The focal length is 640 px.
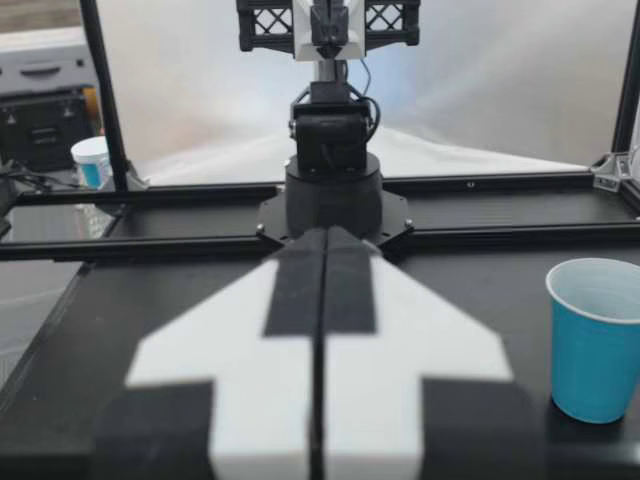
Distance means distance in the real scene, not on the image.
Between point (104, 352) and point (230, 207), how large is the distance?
1.187ft

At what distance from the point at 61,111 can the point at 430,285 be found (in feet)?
6.798

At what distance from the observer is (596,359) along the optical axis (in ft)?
1.660

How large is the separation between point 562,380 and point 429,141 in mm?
546

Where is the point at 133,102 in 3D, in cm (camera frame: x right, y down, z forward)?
(-27.1, -21.8, 94.2)

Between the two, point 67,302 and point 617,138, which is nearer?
point 67,302

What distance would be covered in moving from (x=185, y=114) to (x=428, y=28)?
38.1 cm

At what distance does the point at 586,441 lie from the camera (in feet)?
1.703

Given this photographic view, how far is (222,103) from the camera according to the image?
3.151ft

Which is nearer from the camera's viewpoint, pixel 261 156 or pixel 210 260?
pixel 210 260

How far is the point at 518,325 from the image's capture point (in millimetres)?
665

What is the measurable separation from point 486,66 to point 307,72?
0.878ft

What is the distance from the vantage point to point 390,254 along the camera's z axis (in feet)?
2.659

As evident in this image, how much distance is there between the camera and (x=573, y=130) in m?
0.999

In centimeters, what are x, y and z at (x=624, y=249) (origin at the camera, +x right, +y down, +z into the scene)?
(39.1, 0.0, 80.9)

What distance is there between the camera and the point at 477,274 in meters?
0.762

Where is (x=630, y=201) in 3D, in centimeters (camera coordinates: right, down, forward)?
(45.8, -7.0, 92.9)

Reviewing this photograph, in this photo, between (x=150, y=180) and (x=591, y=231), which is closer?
(x=591, y=231)

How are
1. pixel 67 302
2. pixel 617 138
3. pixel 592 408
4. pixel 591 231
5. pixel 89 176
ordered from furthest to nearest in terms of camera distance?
pixel 89 176 → pixel 617 138 → pixel 591 231 → pixel 67 302 → pixel 592 408

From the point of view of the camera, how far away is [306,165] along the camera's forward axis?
2.528 feet

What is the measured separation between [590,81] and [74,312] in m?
0.797

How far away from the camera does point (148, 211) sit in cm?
94.4

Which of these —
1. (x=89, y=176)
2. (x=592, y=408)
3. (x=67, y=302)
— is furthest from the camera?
(x=89, y=176)
